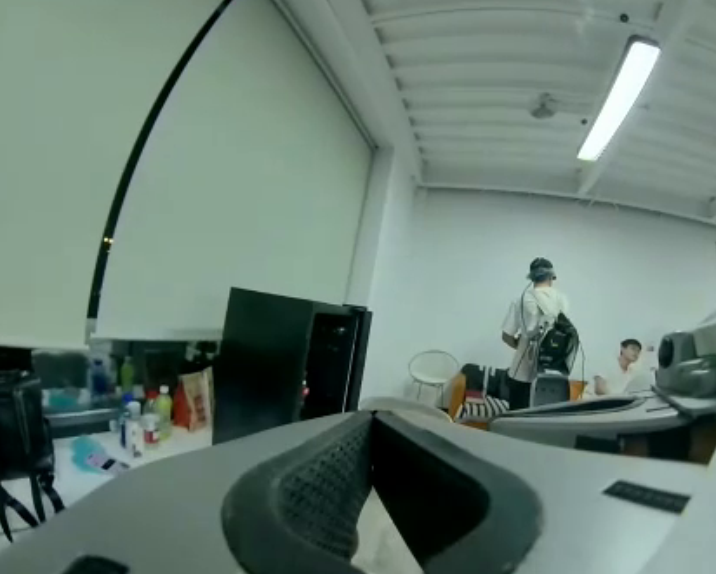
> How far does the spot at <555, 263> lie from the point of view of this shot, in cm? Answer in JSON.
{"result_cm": 245.8}
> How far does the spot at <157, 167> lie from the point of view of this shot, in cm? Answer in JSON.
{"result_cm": 76.1}
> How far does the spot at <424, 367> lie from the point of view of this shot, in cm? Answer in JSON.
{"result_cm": 272.0}
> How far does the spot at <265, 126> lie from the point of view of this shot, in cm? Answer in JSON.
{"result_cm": 116.7}
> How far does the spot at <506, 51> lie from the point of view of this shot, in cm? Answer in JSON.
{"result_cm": 126.0}
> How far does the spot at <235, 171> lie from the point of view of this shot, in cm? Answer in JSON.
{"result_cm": 107.7}
